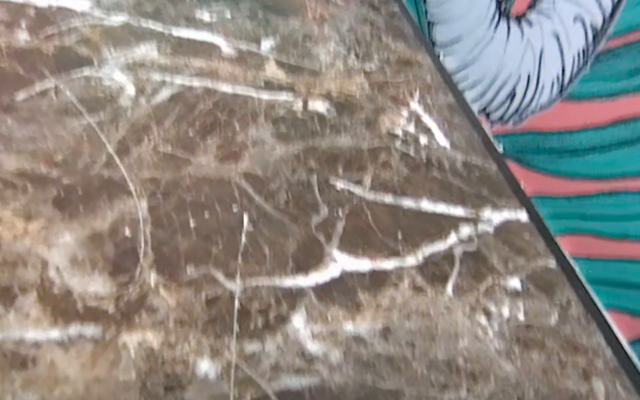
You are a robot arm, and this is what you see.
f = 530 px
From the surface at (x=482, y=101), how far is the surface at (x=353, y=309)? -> 280 mm
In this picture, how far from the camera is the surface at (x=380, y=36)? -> 389 mm
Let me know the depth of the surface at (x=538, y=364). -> 245 mm
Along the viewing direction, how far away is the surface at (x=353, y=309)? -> 228 mm
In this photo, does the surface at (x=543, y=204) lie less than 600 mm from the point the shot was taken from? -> yes
